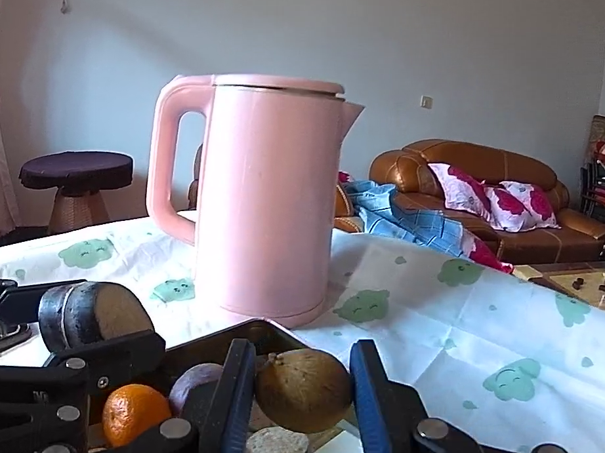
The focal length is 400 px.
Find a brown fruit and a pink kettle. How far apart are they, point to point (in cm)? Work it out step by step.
Brown fruit: at (304, 389), depth ≈ 10.4 cm
Pink kettle: at (268, 202), depth ≈ 34.1 cm
Difference across the image ≈ 8.2 cm
Depth difference = 34.1 - 10.4 = 23.7 cm
Distance = √(difference across the image² + depth difference²) = √(8.2² + 23.7²) = 25.1 cm
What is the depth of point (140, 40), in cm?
200.1
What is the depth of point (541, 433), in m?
0.26
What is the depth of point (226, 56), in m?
2.21
